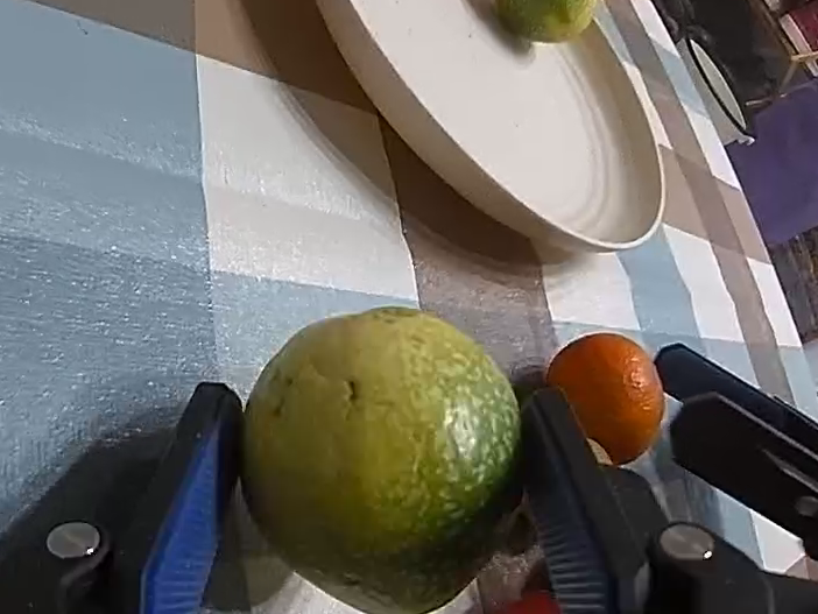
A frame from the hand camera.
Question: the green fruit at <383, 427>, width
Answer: about 0.044 m

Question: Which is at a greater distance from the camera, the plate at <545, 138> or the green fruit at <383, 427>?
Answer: the plate

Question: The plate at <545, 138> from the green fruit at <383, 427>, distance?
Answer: about 0.268 m

